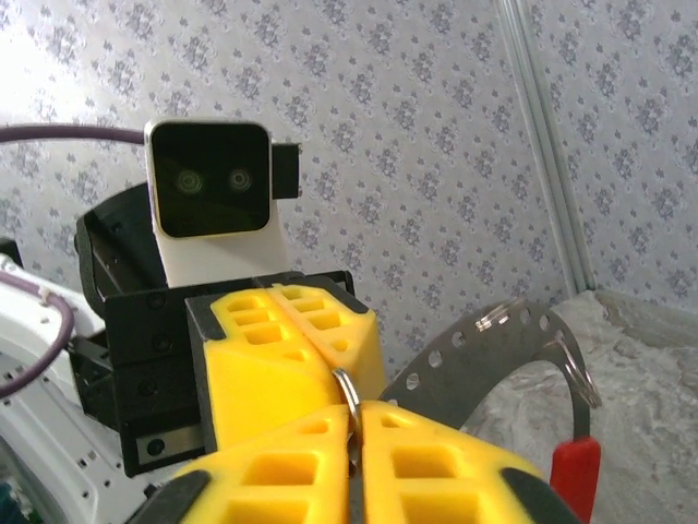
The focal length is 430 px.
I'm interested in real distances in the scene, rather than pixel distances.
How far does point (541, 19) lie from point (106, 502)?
2.919 feet

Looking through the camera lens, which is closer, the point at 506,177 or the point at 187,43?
the point at 187,43

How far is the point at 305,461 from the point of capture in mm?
72

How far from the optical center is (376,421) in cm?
8.0

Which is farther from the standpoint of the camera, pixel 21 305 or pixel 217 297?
pixel 21 305

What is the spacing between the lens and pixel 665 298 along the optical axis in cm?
68.8

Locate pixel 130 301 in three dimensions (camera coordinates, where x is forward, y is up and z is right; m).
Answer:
(0.145, -0.013, -0.075)

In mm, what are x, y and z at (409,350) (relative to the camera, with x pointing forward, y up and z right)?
(806, -167, 112)

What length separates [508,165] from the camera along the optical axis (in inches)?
31.30

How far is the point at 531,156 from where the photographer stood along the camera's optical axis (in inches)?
31.59

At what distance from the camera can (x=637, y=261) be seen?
716mm

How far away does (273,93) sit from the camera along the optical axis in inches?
26.99

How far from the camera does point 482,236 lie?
2.646ft

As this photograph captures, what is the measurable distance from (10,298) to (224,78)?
0.475m

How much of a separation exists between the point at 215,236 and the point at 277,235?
0.081 feet

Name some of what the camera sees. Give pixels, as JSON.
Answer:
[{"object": "keyring", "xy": [491, 329]}]

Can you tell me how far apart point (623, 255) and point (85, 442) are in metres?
0.826

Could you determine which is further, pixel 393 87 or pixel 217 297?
pixel 393 87
